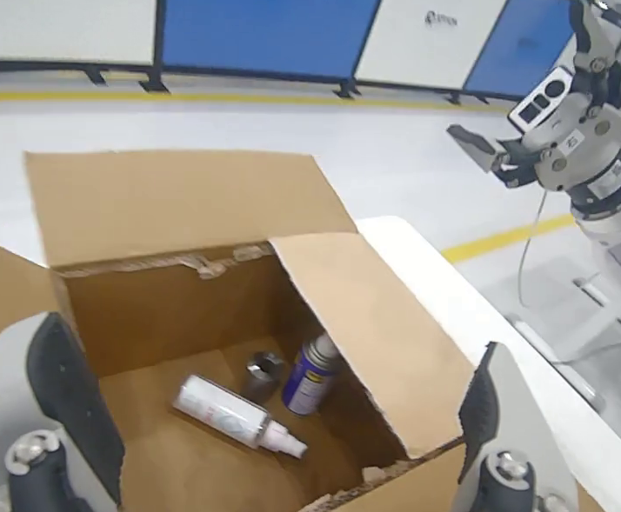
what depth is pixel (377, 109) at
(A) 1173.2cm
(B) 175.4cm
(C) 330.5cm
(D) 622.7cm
(C)

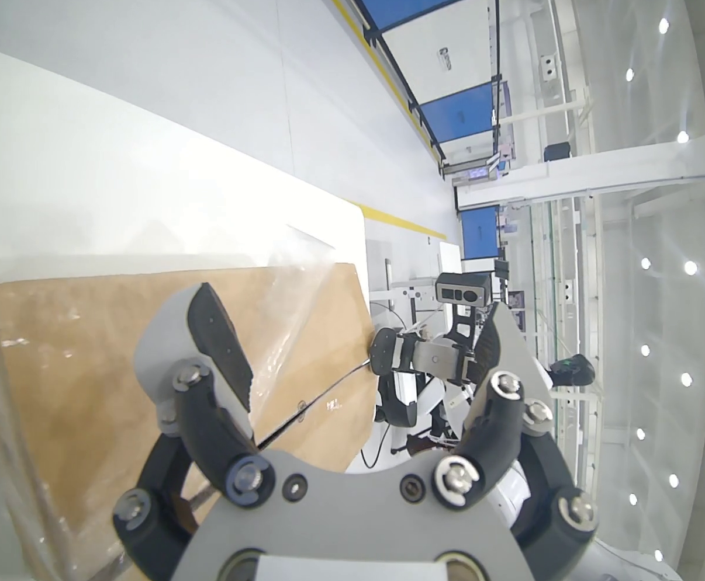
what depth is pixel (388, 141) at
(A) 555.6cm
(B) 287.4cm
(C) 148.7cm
(B)

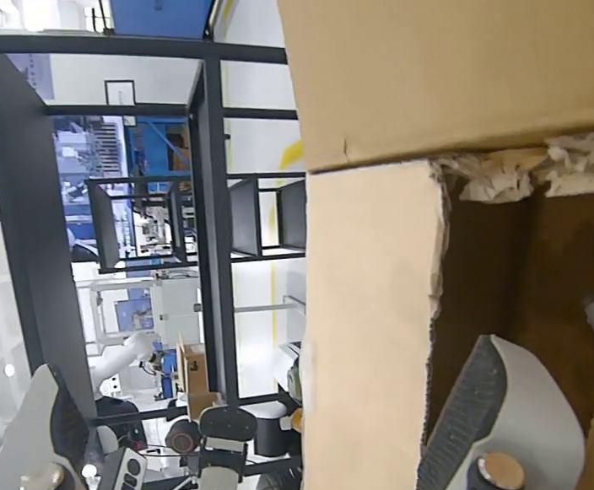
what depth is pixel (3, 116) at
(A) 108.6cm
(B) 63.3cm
(B)

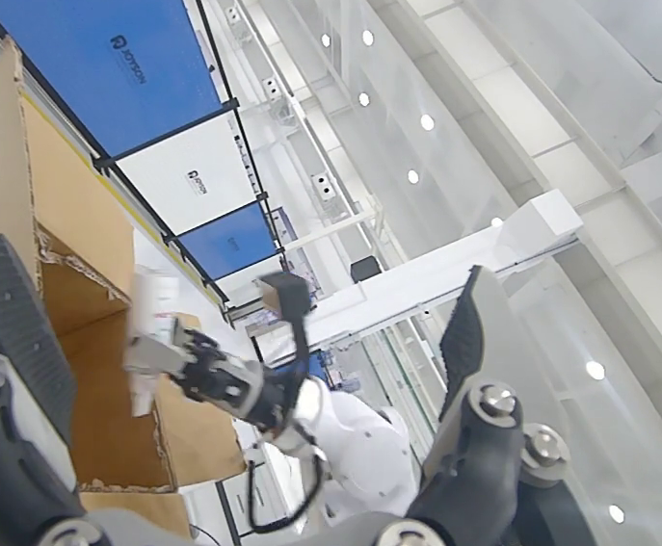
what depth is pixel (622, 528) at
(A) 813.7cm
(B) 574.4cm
(B)

